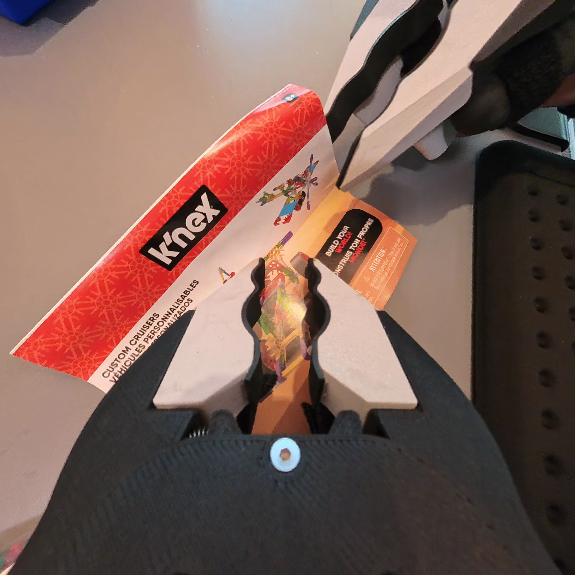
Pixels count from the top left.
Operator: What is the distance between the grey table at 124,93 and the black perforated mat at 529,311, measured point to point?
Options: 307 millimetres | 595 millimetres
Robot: 307 millimetres
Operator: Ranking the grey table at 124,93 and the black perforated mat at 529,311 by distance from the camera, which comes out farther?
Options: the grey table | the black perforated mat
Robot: the grey table
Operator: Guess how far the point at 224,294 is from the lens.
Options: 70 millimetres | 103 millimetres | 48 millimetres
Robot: 103 millimetres
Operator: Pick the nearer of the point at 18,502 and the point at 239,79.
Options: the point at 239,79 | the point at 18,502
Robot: the point at 18,502
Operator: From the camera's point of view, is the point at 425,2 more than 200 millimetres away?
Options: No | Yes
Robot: No
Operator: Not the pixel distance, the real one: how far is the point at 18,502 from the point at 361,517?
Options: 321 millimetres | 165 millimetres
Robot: 165 millimetres
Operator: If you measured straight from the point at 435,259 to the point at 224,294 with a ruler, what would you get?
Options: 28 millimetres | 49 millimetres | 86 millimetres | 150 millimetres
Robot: 150 millimetres
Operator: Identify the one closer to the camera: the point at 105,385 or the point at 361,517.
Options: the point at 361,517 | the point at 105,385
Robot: the point at 361,517
